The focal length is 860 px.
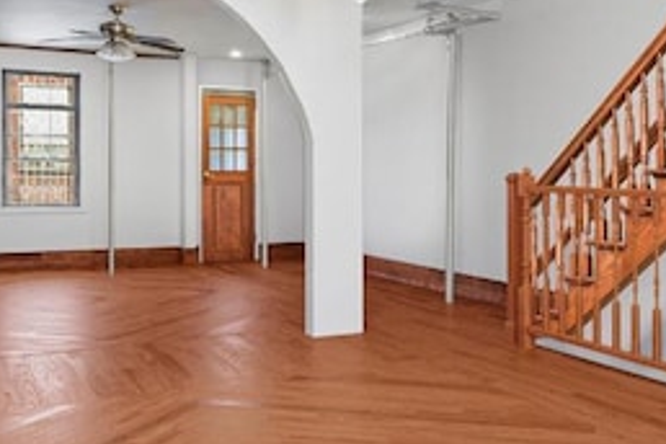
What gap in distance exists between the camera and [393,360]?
5.22 meters

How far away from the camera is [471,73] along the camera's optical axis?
757 centimetres

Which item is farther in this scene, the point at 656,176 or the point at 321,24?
the point at 321,24

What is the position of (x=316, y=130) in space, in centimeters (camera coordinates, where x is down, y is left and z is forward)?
(-64, 9, 598)

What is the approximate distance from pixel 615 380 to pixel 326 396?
154 centimetres

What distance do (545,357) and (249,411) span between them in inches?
75.3

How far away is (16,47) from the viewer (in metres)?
10.4

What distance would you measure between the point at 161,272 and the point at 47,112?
246cm

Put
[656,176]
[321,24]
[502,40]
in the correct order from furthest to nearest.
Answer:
[502,40] → [321,24] → [656,176]

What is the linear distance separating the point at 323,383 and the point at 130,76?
7.01 m

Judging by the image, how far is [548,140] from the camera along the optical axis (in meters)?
6.62

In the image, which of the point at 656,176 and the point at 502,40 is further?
the point at 502,40

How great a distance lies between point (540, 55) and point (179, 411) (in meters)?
4.04

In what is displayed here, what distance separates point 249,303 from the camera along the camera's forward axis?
7.61m

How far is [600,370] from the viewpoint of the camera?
4.81 meters

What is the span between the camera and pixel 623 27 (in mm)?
5870

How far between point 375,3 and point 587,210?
8.71ft

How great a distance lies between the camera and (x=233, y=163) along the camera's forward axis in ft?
36.5

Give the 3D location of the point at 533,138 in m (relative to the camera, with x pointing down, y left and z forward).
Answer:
(-0.68, -1.63, 6.80)

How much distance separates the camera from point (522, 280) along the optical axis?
5494mm

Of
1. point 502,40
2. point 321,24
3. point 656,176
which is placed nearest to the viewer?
point 656,176

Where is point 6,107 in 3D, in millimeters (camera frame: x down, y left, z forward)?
(-1354, 3670, 10569)
